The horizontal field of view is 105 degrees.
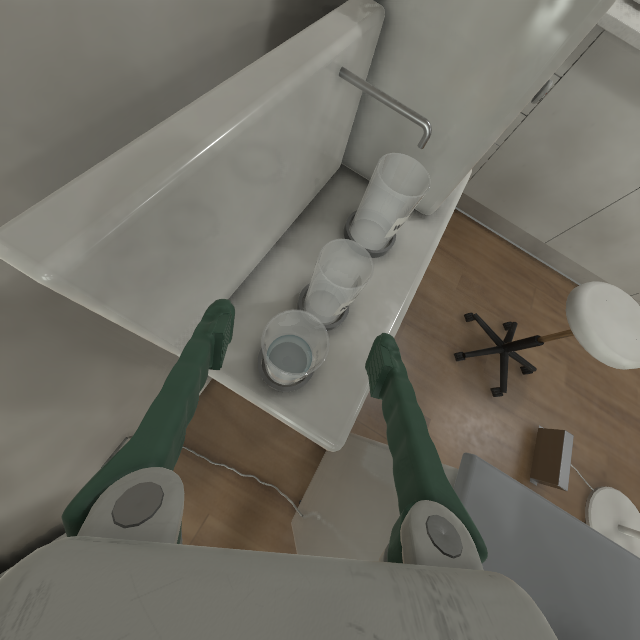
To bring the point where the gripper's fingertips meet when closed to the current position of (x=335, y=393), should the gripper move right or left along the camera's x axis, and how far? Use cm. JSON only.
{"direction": "right", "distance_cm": 3.7}

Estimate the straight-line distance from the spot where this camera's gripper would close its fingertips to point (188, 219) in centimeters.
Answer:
15.8

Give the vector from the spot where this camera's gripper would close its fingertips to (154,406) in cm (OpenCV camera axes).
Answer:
(-4.4, 1.6, -9.4)

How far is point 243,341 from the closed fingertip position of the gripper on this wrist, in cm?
25.3

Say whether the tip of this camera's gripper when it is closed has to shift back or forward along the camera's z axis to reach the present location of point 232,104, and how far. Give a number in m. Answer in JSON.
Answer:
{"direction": "forward", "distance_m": 0.044}

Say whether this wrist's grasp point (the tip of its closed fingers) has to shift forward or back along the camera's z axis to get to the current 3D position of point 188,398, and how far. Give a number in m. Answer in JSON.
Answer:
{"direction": "back", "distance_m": 0.083}

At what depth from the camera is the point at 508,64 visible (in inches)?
12.95

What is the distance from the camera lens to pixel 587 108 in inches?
41.12

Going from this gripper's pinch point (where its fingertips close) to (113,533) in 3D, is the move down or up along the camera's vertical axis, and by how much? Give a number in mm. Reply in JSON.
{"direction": "down", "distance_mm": 31}

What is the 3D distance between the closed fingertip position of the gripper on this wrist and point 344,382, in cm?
25.8

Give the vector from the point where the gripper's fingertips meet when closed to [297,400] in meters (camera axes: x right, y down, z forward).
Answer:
(-0.024, 0.115, 0.211)

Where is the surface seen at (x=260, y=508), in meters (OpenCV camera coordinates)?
(-0.231, 0.731, 0.947)

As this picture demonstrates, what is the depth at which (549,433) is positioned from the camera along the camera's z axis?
4.015 feet

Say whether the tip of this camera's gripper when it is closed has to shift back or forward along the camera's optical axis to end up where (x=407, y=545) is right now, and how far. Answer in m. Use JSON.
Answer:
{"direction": "back", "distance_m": 0.112}

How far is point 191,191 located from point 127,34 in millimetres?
158

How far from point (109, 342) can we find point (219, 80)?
0.43m

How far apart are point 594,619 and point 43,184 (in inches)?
30.46

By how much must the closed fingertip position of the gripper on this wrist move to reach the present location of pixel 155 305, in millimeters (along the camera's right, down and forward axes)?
(-157, -27, 74)

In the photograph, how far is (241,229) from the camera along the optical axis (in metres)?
0.32

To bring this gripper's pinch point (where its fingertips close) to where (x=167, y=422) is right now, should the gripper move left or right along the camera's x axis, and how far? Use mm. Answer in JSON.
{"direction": "left", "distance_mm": 37}
